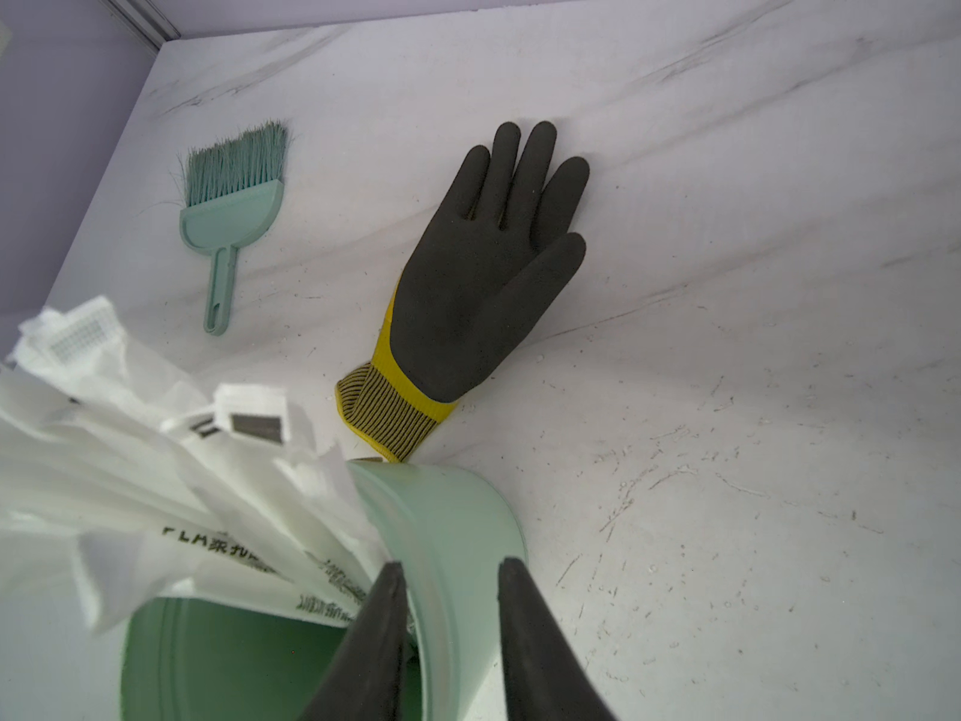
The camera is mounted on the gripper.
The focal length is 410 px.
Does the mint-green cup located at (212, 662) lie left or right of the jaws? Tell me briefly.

The mint-green cup located at (212, 662) lies to the gripper's left.

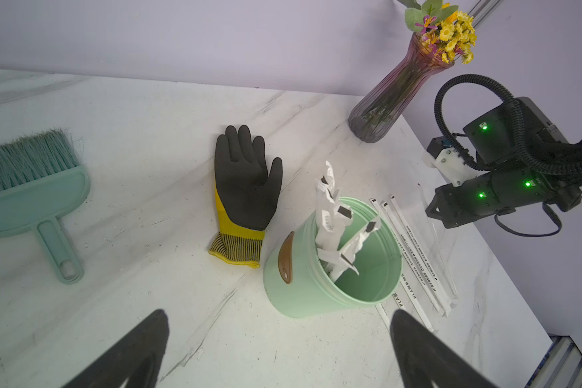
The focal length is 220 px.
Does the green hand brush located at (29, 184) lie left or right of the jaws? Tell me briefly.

The green hand brush located at (29, 184) lies to the gripper's left.

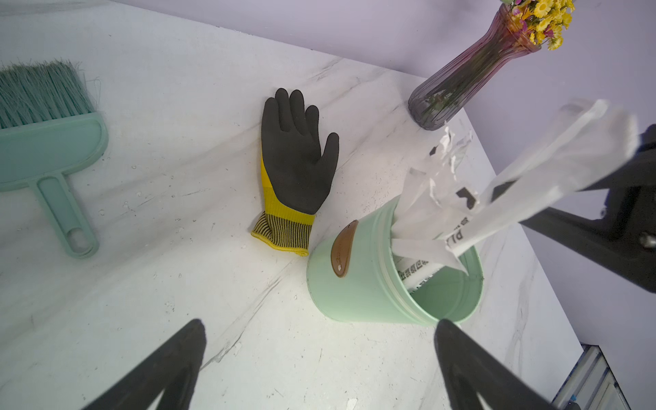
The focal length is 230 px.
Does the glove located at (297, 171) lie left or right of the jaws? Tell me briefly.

The glove located at (297, 171) lies to the gripper's left.

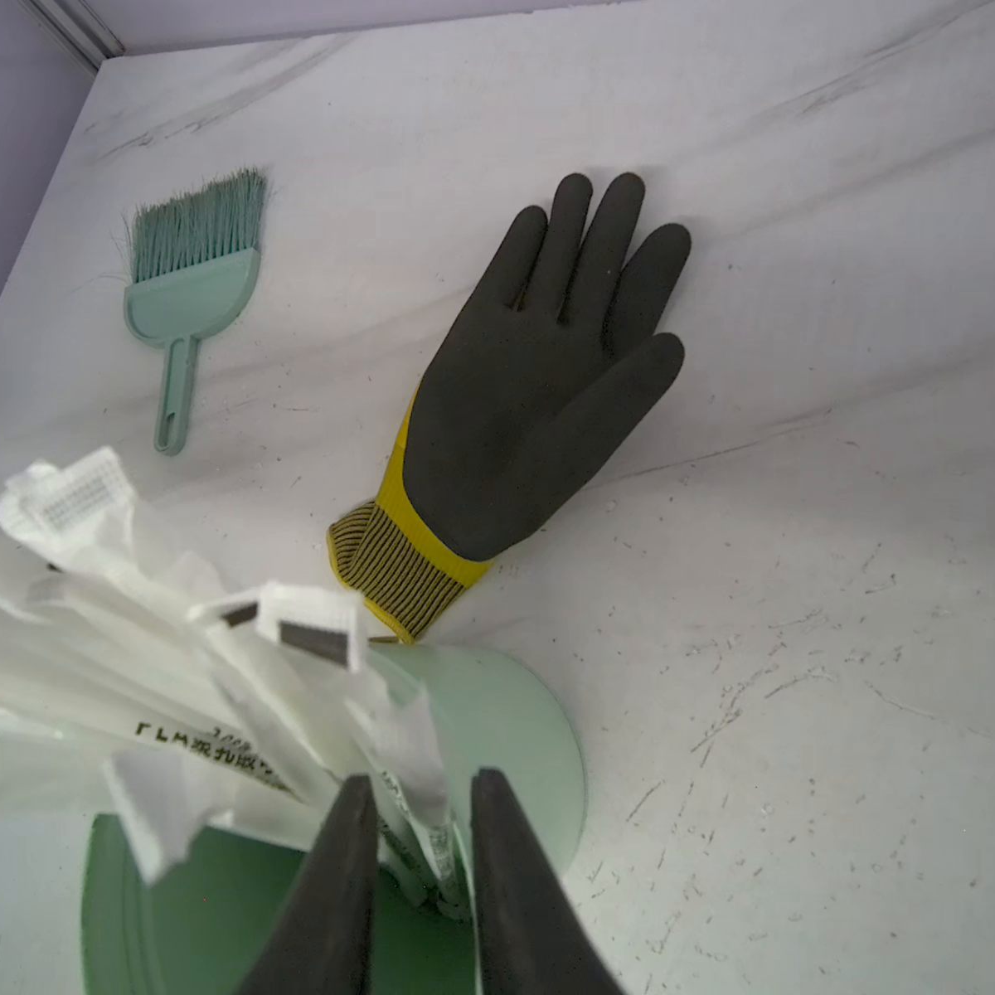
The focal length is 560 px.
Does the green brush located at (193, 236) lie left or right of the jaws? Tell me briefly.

The green brush located at (193, 236) lies to the gripper's left.

